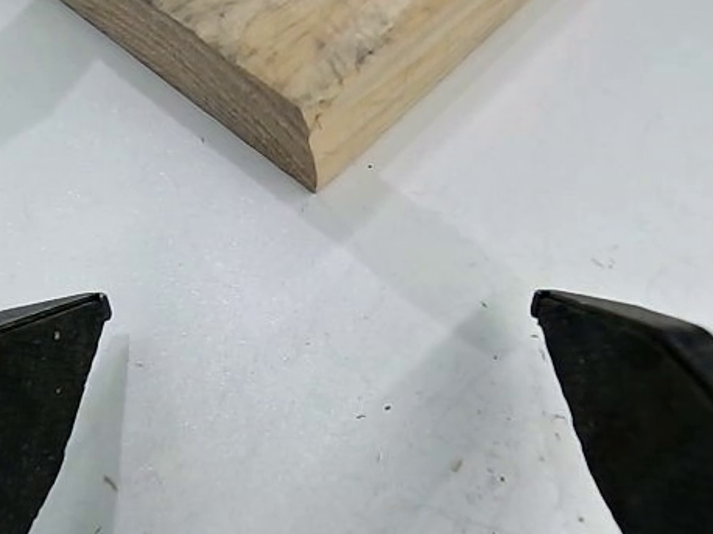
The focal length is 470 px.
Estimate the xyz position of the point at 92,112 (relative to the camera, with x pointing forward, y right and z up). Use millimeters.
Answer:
(128, -73, 43)

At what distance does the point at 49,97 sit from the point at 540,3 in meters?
0.149

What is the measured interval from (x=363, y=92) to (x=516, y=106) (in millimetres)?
51

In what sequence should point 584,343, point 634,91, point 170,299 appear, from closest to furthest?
1. point 584,343
2. point 170,299
3. point 634,91

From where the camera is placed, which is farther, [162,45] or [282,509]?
[162,45]

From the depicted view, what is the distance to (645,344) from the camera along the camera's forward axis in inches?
2.71

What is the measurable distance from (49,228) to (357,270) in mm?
77

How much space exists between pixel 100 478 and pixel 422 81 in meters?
0.121

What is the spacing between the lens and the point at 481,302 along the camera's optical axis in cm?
11.1

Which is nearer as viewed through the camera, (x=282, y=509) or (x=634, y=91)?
(x=282, y=509)

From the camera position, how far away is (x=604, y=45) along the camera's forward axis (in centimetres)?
14.8

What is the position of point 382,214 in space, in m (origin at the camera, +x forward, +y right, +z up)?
(0.119, 0.006, 0.013)

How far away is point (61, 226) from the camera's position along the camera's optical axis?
0.372ft

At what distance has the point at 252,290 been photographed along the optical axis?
0.360 ft

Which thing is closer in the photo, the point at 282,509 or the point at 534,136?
the point at 282,509

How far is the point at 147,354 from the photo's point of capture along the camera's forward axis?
0.102 m

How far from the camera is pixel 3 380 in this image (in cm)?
6.4

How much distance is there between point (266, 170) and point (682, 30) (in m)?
0.135

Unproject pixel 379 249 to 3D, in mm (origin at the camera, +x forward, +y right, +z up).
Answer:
(116, 5, 4)

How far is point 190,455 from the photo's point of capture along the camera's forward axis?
9.4 cm

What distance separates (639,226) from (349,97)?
0.078 metres

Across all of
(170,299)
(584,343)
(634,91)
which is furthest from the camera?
(634,91)

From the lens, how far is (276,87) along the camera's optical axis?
3.86 inches
